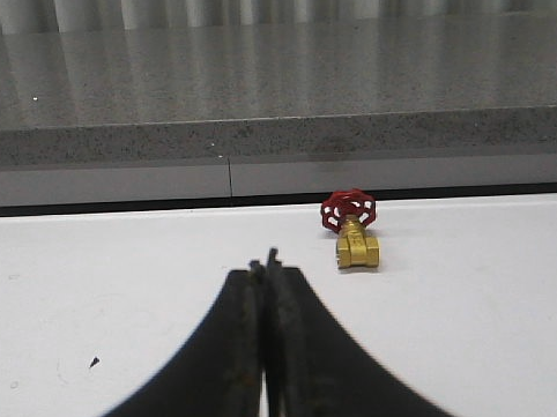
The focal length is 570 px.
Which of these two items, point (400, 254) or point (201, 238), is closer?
point (400, 254)

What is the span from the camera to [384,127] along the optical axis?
561 mm

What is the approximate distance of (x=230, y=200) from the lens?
0.606 m

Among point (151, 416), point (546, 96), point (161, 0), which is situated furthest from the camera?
point (161, 0)

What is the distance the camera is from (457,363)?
38.5 centimetres

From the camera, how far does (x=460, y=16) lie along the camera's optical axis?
3.544 ft

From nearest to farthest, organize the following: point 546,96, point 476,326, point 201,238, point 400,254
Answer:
point 476,326 → point 400,254 → point 201,238 → point 546,96

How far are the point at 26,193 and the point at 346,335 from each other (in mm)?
577

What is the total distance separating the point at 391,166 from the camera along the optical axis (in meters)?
0.588

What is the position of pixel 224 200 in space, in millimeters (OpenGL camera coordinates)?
(-58, 9, -606)

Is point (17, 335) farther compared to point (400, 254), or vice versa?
point (400, 254)

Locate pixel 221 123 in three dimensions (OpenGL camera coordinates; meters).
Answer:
(-0.057, 0.085, -0.555)

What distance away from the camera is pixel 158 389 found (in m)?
0.075

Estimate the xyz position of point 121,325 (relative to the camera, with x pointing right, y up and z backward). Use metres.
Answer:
(-0.118, -0.088, -0.432)

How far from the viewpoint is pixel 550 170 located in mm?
593

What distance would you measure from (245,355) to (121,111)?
54.4cm

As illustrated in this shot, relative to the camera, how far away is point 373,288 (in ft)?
1.522

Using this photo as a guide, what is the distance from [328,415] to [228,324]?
0.033 metres

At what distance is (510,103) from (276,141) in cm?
23.3

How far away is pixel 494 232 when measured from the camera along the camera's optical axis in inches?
21.00

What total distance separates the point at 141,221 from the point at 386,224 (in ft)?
0.808

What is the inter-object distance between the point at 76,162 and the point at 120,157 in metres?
0.046

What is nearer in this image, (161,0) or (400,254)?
(400,254)
